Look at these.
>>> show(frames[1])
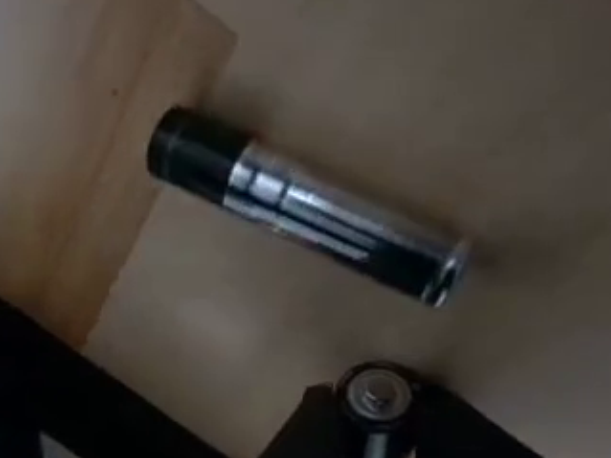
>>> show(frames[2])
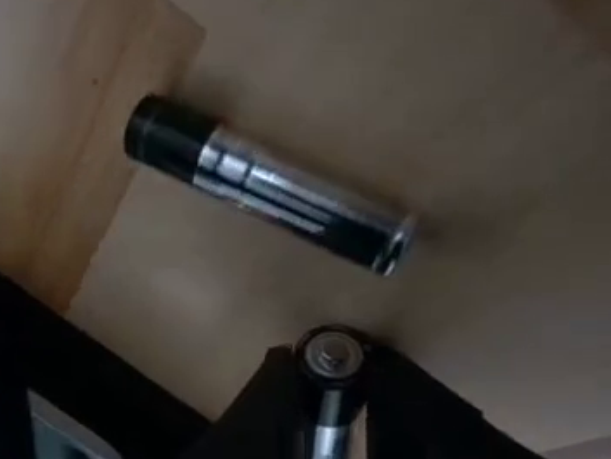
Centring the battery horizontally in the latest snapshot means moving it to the right.
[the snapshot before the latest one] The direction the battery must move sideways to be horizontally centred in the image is right.
